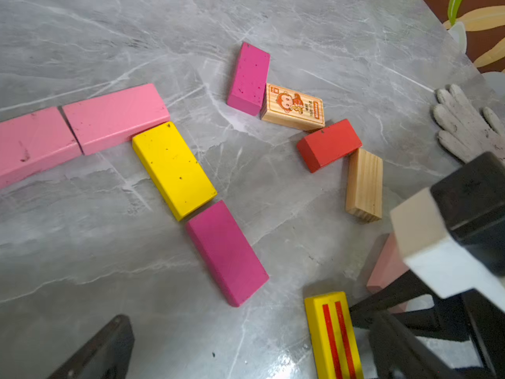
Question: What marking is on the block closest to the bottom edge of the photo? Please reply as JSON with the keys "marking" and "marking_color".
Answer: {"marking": "stripes", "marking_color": "red"}

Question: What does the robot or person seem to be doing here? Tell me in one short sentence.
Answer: Small blocks seem to be being picked up or arranged on a gray surface.

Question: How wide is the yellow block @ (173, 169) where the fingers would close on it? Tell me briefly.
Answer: Close to 0.032 m.

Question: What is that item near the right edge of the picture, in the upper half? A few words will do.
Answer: A light-colored fabric glove

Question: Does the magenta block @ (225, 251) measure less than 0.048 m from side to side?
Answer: Yes

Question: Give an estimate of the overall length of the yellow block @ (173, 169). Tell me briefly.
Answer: Around 0.061 m, longest side.

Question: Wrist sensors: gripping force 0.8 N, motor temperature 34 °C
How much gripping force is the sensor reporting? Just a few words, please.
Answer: 0.8 N

